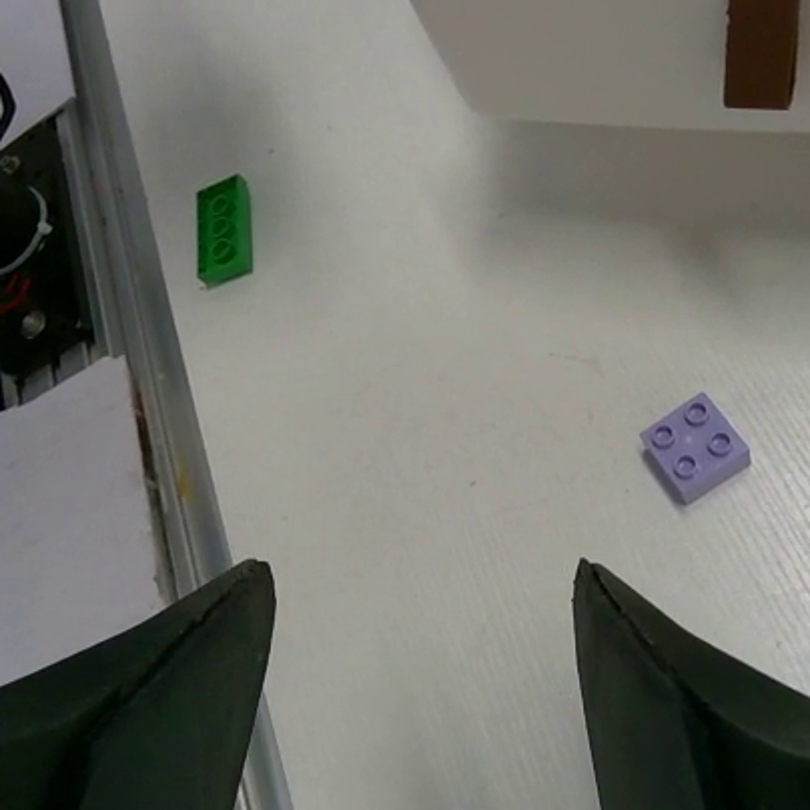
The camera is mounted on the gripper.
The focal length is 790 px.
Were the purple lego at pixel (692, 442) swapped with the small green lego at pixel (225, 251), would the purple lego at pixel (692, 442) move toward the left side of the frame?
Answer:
yes
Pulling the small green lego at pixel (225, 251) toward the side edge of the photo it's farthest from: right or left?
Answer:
right
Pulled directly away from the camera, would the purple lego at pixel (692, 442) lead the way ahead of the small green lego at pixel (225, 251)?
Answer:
no
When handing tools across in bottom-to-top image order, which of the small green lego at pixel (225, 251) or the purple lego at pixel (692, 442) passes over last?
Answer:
the small green lego
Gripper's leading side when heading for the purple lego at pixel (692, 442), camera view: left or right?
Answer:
right
